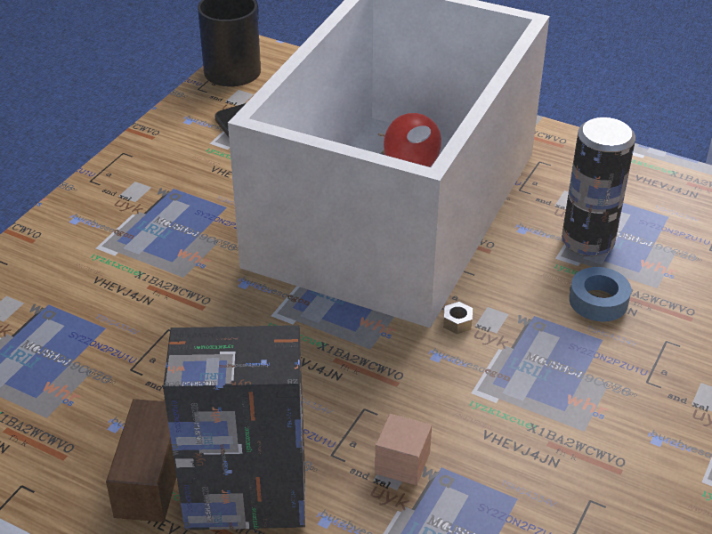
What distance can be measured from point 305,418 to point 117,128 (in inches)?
73.85

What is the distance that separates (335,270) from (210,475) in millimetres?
281

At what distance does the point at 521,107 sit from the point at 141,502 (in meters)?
0.548

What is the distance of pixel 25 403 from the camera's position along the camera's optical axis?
100.5 centimetres

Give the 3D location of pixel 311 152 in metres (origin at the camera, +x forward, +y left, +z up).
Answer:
(1.006, 0.039, 0.099)

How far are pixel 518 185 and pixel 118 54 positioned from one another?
6.450 ft

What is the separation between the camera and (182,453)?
2.774 ft

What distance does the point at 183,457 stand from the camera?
0.848 metres

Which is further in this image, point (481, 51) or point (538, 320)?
point (481, 51)

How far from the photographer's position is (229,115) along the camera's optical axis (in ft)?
4.339

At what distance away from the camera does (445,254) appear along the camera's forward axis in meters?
1.052

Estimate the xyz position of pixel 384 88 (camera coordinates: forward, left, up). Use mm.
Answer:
(1296, -31, 198)

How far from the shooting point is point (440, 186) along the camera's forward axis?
0.973m

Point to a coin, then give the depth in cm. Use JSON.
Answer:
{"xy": [418, 134], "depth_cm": 119.5}

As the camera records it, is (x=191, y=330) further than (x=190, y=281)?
No

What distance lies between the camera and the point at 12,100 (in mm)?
2827

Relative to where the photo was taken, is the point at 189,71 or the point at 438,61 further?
the point at 189,71

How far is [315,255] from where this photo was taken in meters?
1.083
